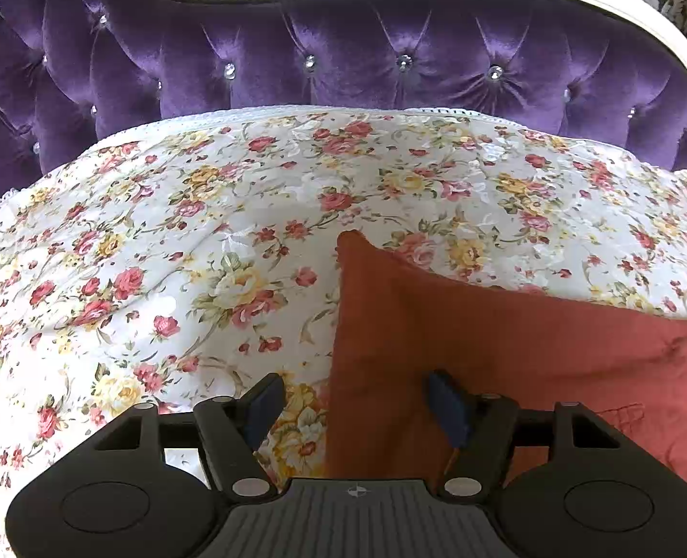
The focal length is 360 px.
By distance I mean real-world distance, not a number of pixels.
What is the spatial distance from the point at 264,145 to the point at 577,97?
0.338 m

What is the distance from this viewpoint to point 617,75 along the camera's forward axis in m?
0.265

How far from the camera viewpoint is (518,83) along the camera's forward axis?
305 mm

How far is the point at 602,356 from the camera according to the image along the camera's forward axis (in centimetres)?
14.4

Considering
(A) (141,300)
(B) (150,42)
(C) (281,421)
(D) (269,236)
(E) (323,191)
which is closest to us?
(C) (281,421)

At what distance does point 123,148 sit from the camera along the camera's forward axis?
324 mm

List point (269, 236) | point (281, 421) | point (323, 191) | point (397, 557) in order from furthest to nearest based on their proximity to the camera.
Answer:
1. point (323, 191)
2. point (269, 236)
3. point (281, 421)
4. point (397, 557)

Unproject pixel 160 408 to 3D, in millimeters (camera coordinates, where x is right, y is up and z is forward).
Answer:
(-90, -61, 149)

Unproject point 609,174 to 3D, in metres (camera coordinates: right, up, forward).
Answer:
(0.270, 0.112, 0.280)

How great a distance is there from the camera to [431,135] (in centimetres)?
29.6

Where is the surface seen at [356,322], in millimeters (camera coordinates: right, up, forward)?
(6, -19, 160)

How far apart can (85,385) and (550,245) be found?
0.297 metres

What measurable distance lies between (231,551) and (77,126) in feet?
1.681

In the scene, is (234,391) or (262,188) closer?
(234,391)

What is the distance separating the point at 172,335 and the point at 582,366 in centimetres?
21.2

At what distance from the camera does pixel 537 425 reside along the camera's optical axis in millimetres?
82

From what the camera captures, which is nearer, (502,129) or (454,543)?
(454,543)

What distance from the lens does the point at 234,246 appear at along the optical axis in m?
0.213

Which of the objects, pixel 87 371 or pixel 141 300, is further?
pixel 141 300

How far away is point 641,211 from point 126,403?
41.5 cm

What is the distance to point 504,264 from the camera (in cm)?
20.0

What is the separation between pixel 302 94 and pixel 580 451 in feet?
1.304

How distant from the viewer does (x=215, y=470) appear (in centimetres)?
6.4
